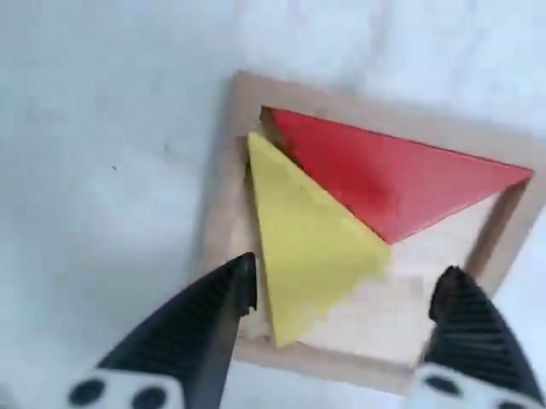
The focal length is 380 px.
From where this photo was taken, how far away is pixel (169, 237)? Roughly is fine. Say it as you would aloud. -> Sixteen centimetres.
Could you estimate how far pixel (17, 58) is from the camera? Roughly is fine. Say it as you would aloud. -> Thirteen centimetres.
Depth of pixel (84, 260) from the viewer? Roughly is fine. Say it as you would aloud. -> Sixteen centimetres.
dist pixel (84, 260) to pixel (374, 195)? Roughly is fine. Say it as you would aloud. -> Twelve centimetres.
What is the Euclidean distance between pixel (169, 237) and pixel (17, 58)? Roughly is fine. Say it as you would aloud. -> Eight centimetres.
